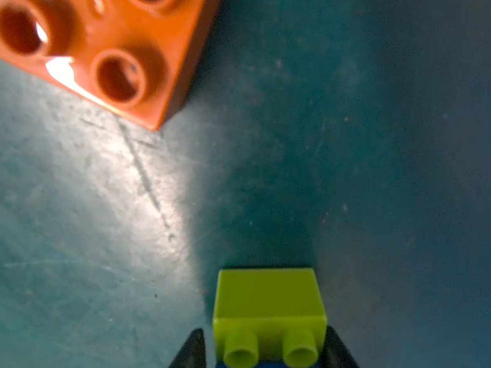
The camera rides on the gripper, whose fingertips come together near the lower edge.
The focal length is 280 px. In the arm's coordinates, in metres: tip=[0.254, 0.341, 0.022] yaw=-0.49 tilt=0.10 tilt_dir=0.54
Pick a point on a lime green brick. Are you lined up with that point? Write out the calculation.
Lime green brick: at (269, 314)
Spot straight below the gripper: (266, 331)
Error right in the picture ≈ -0.001 m
Error up in the picture ≈ 0.025 m
Picture right, in the arm's axes = (cos(yaw), sin(yaw)) = (cos(-0.49), sin(-0.49)) = (0.882, -0.471)
Picture up, in the arm's axes = (-sin(yaw), cos(yaw)) = (0.471, 0.882)
Move = error right × picture right + error up × picture up = -0.001 × (0.882, -0.471) + 0.025 × (0.471, 0.882) = (0.011, 0.023) m
Goal = tip + move = (0.254, 0.341) + (0.011, 0.023) = (0.265, 0.364) m
Length of the move = √(0.011² + 0.023²) = 0.025 m
Lined up (within 0.02 m)? 0.025 ≥ 0.02, so no
